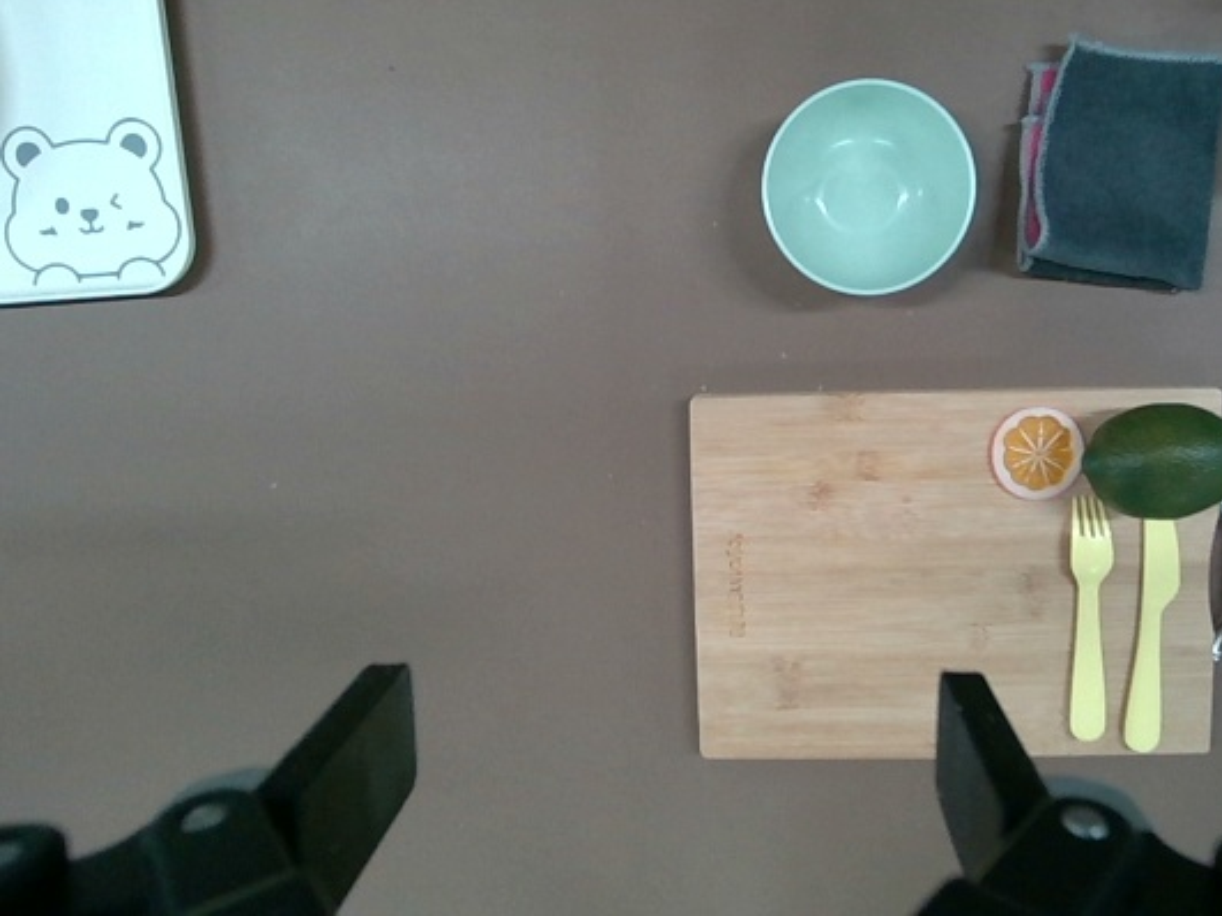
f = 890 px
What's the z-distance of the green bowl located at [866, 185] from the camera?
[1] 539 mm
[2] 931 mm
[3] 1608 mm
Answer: 1
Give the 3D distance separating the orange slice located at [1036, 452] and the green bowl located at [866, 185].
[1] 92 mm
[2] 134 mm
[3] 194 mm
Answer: 3
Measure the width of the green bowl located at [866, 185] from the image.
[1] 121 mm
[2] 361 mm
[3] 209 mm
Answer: 1
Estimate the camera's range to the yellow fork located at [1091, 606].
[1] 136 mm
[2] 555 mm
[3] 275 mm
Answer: 2
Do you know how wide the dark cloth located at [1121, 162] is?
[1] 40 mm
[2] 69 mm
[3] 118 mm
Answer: 3
